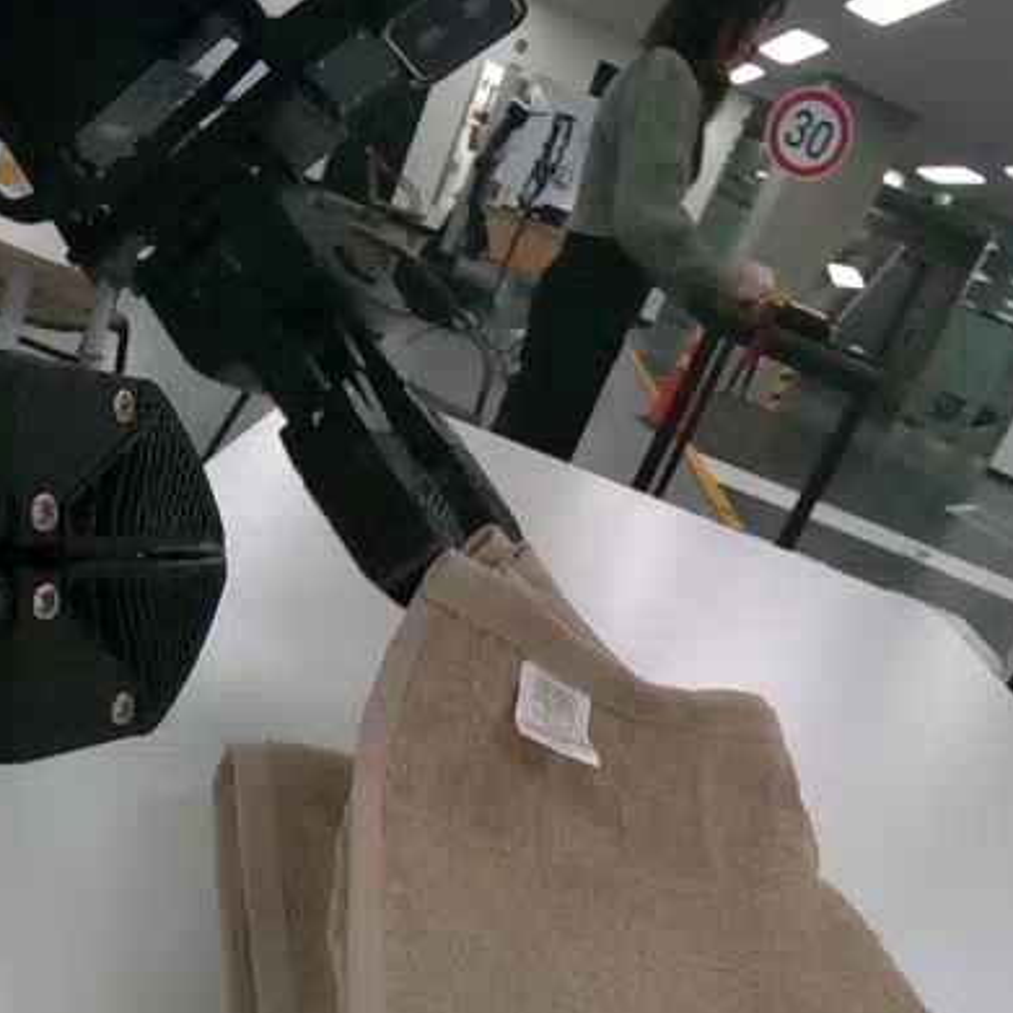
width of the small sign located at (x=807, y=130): 43 centimetres
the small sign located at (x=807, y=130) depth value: 505 centimetres
